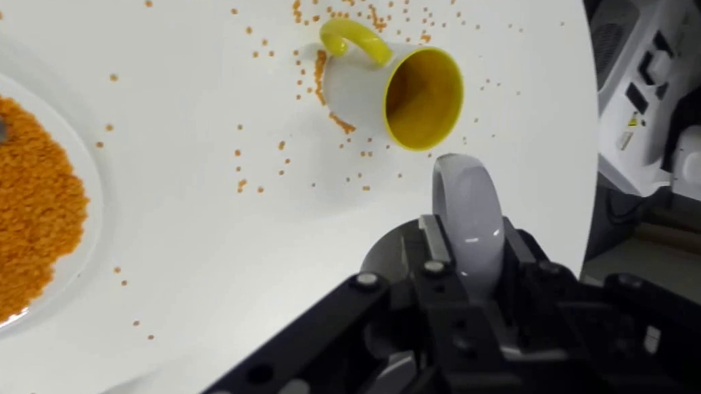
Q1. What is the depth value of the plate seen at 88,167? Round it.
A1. 13in

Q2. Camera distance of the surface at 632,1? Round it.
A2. 61in

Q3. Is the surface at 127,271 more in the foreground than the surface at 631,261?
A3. yes

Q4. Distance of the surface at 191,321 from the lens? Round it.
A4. 16in

